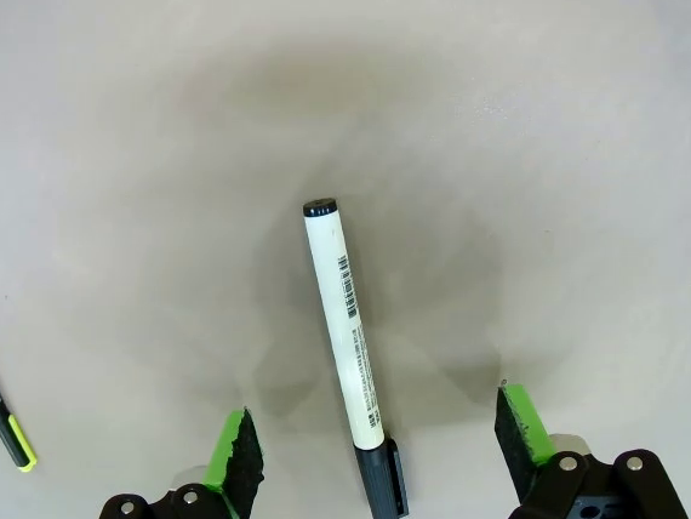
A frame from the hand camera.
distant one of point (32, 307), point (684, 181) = point (32, 307)
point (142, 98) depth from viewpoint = 12 centimeters
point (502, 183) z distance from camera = 12 centimeters
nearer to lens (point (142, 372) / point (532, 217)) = point (532, 217)
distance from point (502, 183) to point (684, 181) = 7 centimeters
